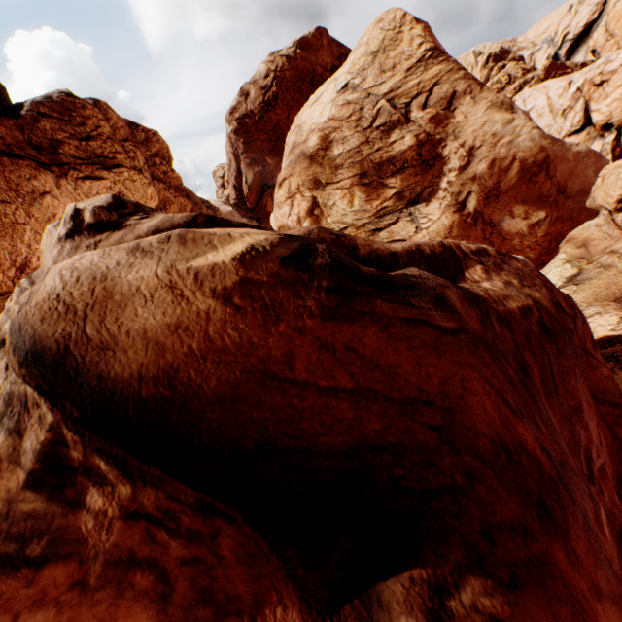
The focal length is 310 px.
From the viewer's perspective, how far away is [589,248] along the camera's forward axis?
1798cm

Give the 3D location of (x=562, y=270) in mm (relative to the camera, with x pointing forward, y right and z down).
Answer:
(18625, 15046, -2415)

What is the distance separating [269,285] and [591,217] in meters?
30.3

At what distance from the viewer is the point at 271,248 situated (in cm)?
383

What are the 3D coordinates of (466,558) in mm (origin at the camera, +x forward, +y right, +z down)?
(3242, 1616, 2579)

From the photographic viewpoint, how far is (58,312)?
142 inches

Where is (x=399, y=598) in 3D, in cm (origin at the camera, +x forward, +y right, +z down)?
(300, 86, 277)

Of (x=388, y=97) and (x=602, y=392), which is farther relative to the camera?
(x=388, y=97)

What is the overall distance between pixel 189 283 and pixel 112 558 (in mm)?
2804

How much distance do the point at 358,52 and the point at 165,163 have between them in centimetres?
2241

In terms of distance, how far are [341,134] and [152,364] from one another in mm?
29174

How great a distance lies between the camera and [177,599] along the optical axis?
302cm

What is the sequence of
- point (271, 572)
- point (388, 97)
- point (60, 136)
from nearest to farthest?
1. point (271, 572)
2. point (60, 136)
3. point (388, 97)

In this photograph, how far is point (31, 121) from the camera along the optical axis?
22172 millimetres

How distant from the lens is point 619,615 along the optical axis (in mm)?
3605

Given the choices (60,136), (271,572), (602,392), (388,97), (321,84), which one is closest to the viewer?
(271,572)

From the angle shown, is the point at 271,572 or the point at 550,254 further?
the point at 550,254

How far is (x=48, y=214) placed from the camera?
2114cm

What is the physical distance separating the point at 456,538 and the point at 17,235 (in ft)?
90.0

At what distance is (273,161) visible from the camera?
46.7m

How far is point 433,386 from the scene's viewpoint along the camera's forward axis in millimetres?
3693

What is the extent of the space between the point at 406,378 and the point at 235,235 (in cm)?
277

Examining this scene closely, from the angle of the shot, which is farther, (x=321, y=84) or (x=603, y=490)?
(x=321, y=84)
